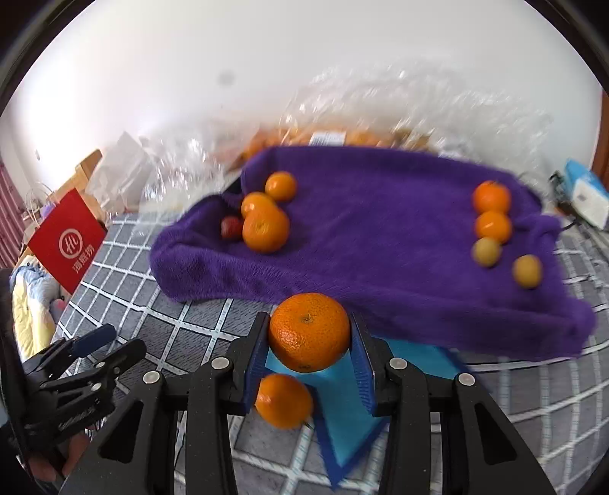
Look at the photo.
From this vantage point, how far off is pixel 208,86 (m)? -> 0.361
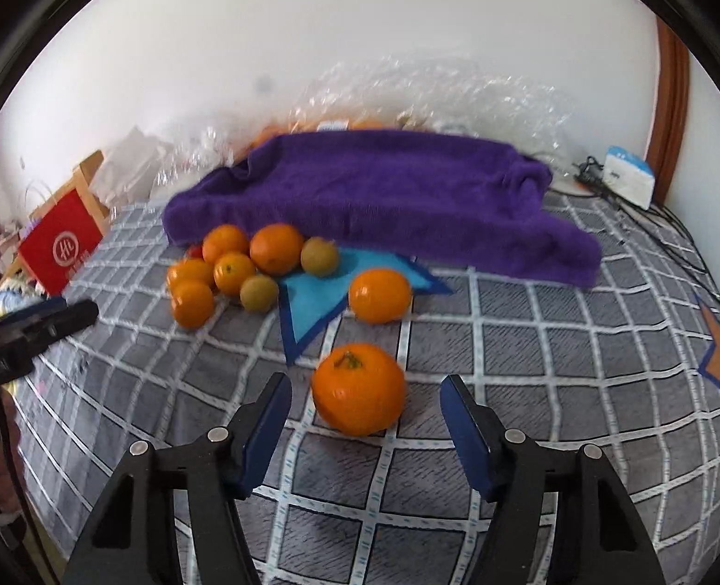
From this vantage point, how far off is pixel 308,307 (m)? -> 0.182
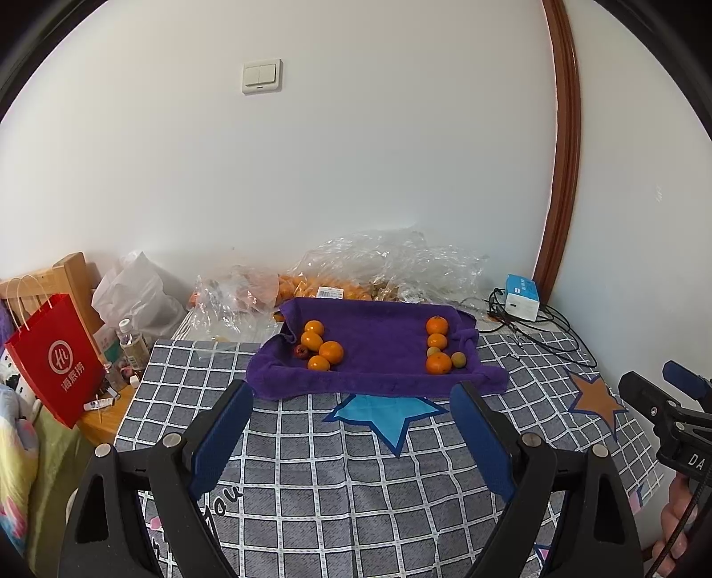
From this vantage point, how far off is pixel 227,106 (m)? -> 0.441
